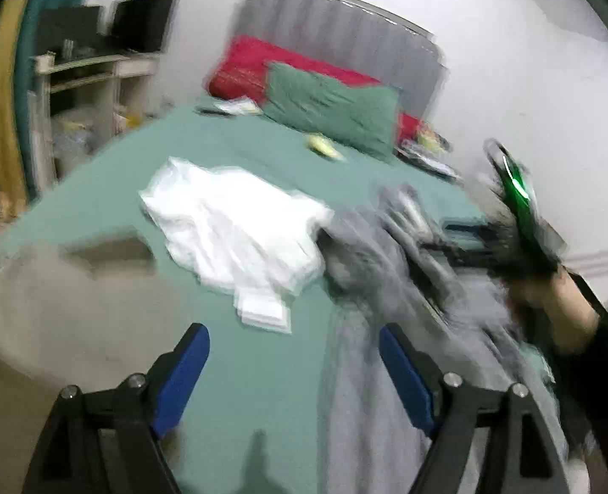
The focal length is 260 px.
- Along the viewing direction, how far away is the spot at pixel <181, 398>, in centimetres? Answer in JSON.
- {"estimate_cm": 7.2}
- How far off is the spot at pixel <235, 286> from the spot at pixel <502, 364>, in centimetres? Answer in JSON.
- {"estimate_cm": 48.0}
- Straight-line distance, the spot at pixel <181, 398> to the spot at pixel <352, 200>, in centimetres? Answer in JSON.
- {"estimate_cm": 61.7}
- Guess how far the spot at pixel <235, 286> is from the lens. Report lengths in centimetres. Answer in JSON.
- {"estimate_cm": 31.9}
- So how far is the spot at pixel <200, 99> from the spot at pixel <179, 244>, in centimetres? Answer in JSON.
- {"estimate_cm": 105.4}
- Verify: the spot at pixel <179, 244> has smaller depth from the camera than the spot at pixel <200, 99>. Answer in JSON.
- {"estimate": true}
